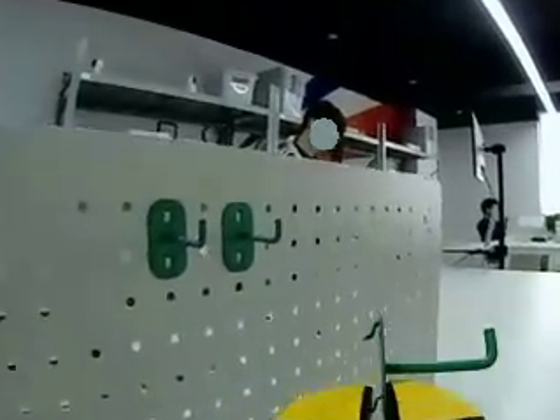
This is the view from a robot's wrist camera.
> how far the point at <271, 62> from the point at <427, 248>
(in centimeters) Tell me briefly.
Best guess: 343.7 cm.
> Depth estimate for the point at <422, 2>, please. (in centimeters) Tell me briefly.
264.0 cm or so.
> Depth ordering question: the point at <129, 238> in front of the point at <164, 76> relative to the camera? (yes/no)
Yes
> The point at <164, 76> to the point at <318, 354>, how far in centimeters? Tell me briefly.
Roughly 286.5 cm in a straight line.
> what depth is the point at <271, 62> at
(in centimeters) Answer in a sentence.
The camera is 350.7 cm from the point at <271, 62>.
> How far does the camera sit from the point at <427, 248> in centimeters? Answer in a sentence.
The camera is 43.0 cm from the point at <427, 248>.
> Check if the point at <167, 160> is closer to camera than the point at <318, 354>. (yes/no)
Yes
